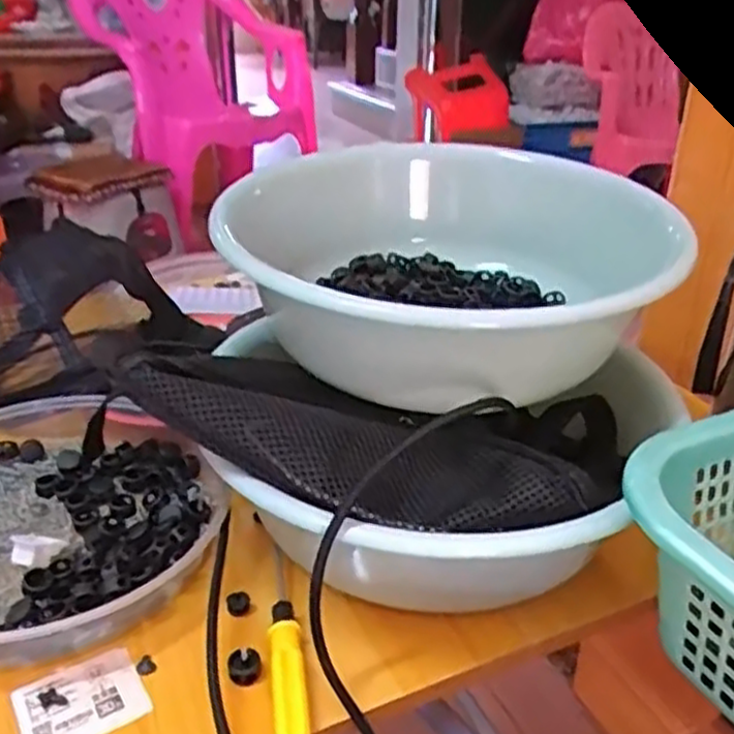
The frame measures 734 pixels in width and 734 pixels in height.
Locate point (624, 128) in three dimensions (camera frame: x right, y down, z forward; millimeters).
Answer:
(826, -763, 2467)

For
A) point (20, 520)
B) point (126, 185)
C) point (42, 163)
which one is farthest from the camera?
point (42, 163)

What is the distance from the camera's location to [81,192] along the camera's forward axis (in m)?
2.012

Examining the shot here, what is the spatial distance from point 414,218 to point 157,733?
1.298 ft

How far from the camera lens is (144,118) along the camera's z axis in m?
2.332

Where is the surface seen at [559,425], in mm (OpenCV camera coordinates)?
(117, 36, 469)

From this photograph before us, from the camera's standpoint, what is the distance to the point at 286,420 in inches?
16.50

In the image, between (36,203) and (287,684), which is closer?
(287,684)

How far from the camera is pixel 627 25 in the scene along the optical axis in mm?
2537

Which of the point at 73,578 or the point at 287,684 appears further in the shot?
the point at 73,578

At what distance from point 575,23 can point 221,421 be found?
104.93 inches

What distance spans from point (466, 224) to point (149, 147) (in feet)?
6.784

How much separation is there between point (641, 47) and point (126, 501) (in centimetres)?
259.2

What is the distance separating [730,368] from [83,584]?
43.1cm

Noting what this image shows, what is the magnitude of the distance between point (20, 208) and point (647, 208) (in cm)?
203.1

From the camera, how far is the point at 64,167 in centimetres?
239.5

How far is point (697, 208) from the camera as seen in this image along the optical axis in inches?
26.19

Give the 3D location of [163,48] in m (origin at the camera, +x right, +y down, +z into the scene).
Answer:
(-0.687, -1.079, 2.606)

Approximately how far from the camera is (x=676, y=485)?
1.239 feet

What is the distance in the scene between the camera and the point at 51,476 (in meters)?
0.542

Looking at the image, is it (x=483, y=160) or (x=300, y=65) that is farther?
(x=300, y=65)

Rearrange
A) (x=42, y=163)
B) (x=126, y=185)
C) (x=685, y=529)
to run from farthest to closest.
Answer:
1. (x=42, y=163)
2. (x=126, y=185)
3. (x=685, y=529)

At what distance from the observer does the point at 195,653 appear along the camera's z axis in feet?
1.368
